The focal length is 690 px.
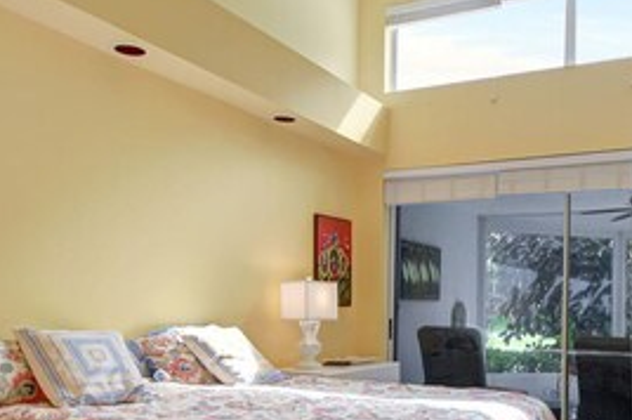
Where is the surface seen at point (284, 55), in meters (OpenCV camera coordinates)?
(-0.17, -0.91, 4.35)

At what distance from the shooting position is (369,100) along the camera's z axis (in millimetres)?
5268

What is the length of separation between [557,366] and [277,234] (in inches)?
86.9

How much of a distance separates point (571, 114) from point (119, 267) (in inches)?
124

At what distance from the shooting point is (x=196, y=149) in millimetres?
4204

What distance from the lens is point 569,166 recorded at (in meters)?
4.81

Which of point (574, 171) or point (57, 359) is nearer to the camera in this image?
point (57, 359)

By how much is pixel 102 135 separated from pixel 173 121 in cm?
51

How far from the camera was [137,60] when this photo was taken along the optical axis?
377cm

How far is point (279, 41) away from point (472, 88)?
1.55 m

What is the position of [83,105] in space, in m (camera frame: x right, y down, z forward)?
(-1.12, -0.49, 3.58)

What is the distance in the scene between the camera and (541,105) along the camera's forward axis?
192 inches

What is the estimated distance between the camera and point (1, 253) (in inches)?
124

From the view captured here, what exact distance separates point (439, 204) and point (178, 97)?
2240 millimetres

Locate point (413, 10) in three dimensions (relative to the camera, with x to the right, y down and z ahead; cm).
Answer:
(79, -154, 559)

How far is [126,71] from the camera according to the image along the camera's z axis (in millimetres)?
3830

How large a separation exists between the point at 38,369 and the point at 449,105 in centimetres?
352

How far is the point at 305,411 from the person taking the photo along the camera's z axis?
253 centimetres

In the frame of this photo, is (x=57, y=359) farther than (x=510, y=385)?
No

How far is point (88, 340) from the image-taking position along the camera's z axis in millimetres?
3037
